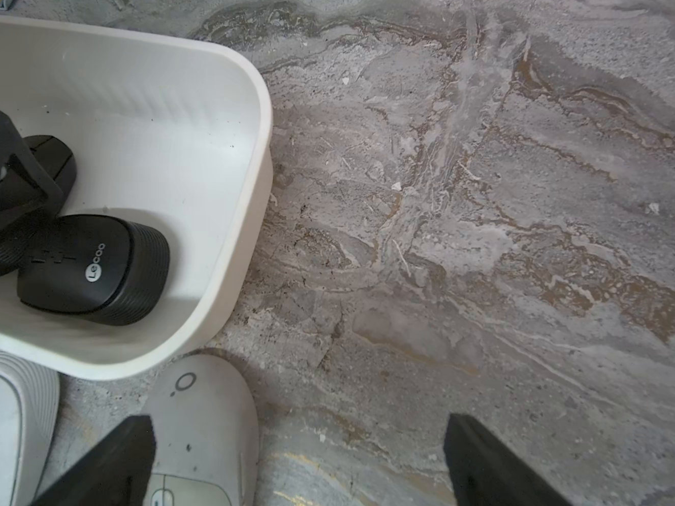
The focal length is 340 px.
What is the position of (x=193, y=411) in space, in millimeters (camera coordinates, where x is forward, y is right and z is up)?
(161, -70, -71)

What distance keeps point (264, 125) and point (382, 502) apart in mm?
184

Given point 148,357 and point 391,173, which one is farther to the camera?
point 391,173

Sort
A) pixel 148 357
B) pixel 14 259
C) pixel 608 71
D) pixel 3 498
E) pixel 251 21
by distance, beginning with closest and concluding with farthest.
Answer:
1. pixel 148 357
2. pixel 3 498
3. pixel 14 259
4. pixel 608 71
5. pixel 251 21

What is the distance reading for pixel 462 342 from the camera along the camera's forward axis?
19.8cm

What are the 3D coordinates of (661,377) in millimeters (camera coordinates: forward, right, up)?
(193, 161, -58)

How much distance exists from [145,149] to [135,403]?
16.2cm

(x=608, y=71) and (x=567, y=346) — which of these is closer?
(x=567, y=346)

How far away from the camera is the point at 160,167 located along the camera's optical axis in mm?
231

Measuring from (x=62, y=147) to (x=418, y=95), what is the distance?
0.26 m

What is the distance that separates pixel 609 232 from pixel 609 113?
77mm

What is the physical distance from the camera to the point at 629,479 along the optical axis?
0.18 metres

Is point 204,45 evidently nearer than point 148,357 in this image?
No

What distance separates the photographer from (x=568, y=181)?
0.730 ft

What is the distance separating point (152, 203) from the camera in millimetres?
224

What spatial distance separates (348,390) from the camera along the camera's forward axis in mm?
192

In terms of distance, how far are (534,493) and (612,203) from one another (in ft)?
0.67

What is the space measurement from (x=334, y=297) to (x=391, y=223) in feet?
0.18

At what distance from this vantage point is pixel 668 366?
0.20 m

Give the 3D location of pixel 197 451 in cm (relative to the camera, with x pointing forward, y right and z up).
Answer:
(15.1, -6.3, -8.3)

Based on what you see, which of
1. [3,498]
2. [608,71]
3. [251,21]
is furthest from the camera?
[251,21]

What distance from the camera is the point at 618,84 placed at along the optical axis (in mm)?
240

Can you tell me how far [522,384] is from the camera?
0.19m
